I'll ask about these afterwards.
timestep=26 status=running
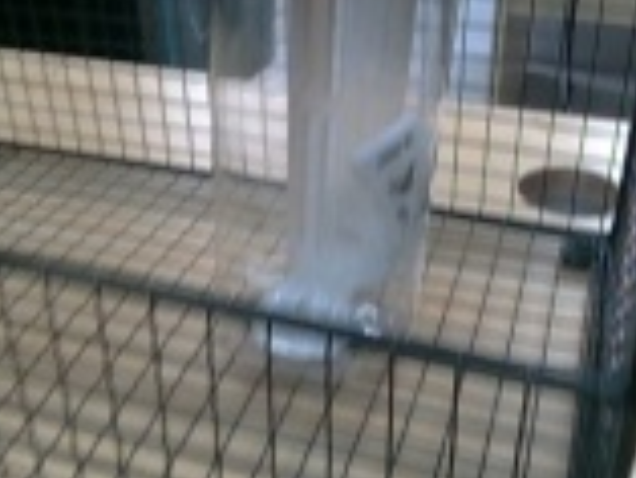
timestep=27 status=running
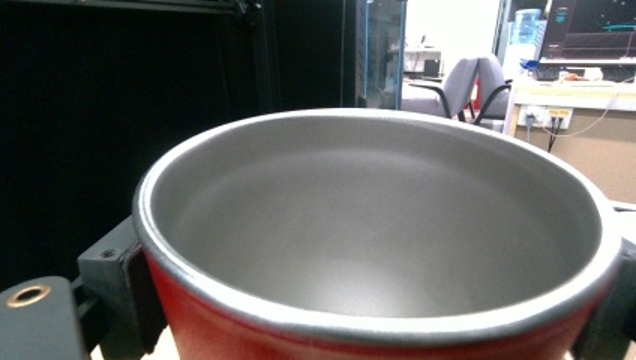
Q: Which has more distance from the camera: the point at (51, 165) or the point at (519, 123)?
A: the point at (519, 123)
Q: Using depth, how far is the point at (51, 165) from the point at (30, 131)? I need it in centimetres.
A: 10.1 cm
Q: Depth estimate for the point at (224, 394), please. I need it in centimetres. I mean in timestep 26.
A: 30.2 cm
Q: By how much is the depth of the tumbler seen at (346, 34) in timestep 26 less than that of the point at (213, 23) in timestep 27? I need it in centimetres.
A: 98.6 cm
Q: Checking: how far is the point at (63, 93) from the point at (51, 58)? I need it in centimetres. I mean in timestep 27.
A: 8.6 cm
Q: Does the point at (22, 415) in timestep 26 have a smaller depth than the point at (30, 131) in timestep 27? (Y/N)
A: Y
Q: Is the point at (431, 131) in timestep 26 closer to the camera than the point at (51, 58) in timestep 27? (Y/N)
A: Y
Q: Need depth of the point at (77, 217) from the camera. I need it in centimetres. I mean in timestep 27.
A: 94.8 cm
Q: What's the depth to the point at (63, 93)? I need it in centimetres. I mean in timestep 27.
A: 85.9 cm
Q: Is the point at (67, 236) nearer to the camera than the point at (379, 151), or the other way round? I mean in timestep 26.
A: the point at (379, 151)
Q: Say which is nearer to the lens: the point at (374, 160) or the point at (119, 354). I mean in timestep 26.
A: the point at (374, 160)
